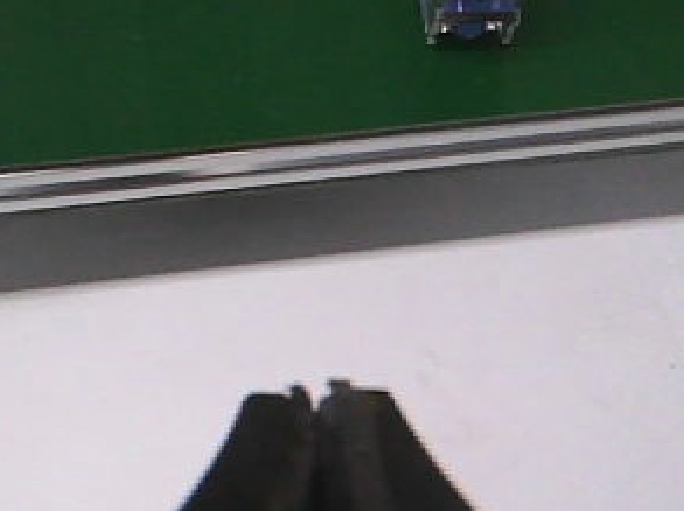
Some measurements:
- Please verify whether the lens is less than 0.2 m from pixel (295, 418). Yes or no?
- Yes
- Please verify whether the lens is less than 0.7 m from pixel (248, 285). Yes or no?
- Yes
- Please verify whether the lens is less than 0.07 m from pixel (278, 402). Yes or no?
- No
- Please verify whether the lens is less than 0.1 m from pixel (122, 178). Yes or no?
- No
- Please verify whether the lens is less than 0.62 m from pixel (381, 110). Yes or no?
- Yes
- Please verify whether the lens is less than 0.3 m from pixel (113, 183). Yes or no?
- No
